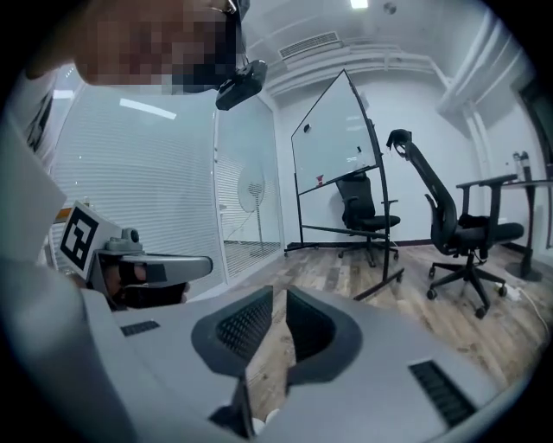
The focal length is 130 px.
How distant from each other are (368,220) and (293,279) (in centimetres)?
91.4

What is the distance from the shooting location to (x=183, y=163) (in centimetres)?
72.6

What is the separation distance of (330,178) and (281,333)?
1.17 metres

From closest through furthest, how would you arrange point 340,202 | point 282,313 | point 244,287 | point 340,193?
point 282,313 → point 244,287 → point 340,193 → point 340,202

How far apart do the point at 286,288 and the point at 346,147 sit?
3.828ft

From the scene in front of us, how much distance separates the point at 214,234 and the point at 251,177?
738 millimetres

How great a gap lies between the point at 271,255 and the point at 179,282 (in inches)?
60.76

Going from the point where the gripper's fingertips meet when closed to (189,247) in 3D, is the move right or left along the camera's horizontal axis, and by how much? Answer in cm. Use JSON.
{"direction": "left", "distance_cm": 60.2}

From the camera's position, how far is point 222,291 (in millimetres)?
920

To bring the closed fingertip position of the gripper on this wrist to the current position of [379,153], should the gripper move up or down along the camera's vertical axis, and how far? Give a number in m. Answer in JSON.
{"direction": "up", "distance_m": 0.465}

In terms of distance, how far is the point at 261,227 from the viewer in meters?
1.47

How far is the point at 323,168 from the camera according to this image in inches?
45.14

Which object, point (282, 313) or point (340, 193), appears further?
point (340, 193)

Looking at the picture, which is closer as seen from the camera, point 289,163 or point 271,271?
point 271,271

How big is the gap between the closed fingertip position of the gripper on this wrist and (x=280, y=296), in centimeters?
88.0

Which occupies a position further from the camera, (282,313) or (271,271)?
(271,271)

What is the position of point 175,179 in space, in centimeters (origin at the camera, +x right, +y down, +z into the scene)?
(-67.5, -27.3, 68.7)

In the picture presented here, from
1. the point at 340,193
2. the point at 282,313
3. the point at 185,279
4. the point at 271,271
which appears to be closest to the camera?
the point at 185,279

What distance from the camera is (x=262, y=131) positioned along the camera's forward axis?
1.53 meters

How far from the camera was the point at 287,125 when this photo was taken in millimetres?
1987

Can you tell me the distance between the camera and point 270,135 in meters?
1.72

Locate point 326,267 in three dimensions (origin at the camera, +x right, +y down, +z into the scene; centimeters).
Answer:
(46.4, 46.6, 123.5)

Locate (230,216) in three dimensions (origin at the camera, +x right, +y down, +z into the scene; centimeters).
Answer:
(-43.4, -4.3, 108.5)

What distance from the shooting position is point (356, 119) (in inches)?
27.12

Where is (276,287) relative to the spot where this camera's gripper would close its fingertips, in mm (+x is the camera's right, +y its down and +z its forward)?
(-26, 470, 858)

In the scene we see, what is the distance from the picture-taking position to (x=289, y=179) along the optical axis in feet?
6.58

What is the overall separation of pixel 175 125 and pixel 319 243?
2126 millimetres
